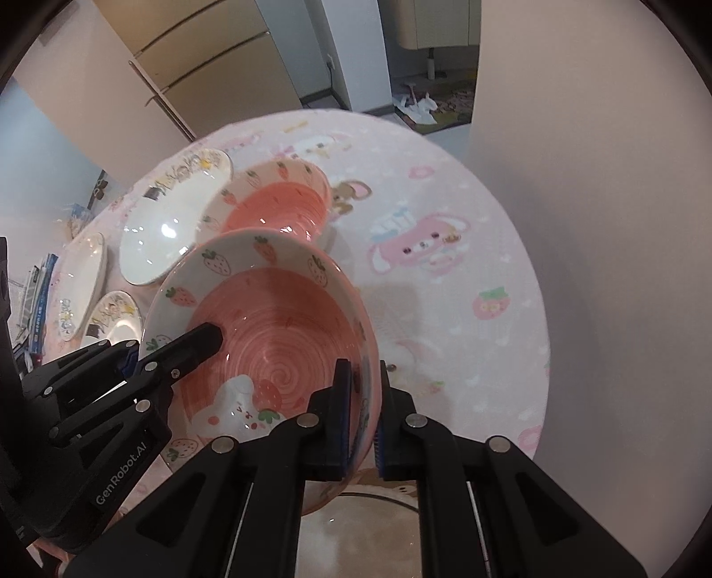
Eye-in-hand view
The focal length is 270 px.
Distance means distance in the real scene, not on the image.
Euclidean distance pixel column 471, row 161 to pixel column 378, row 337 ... 42.8 centimeters
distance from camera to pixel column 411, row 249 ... 22.9 centimeters
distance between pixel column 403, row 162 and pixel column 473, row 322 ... 18.1 centimeters
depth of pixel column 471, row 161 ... 44.6 centimeters
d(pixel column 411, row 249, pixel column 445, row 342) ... 8.4 centimeters
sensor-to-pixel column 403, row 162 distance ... 26.5 centimeters
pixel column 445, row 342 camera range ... 19.9 centimeters
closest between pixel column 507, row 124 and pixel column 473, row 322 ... Pixel column 473, row 322
